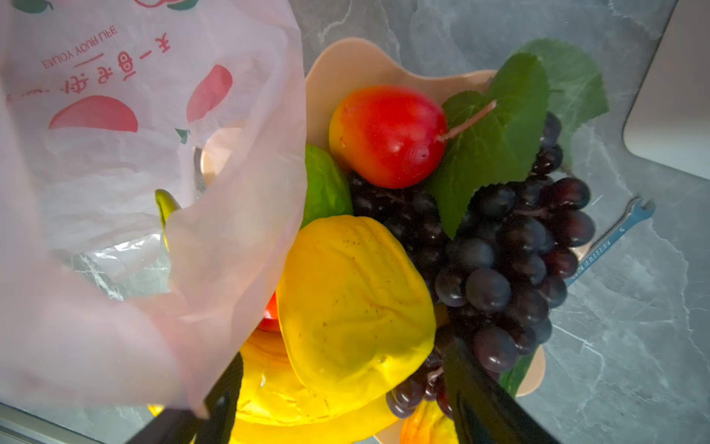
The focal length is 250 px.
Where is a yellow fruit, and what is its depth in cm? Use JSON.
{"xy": [353, 301], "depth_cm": 8.9}
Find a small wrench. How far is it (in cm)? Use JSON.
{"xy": [637, 213], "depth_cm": 21.2}
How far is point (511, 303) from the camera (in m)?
0.11
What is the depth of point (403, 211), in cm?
16.0
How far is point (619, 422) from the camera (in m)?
0.24
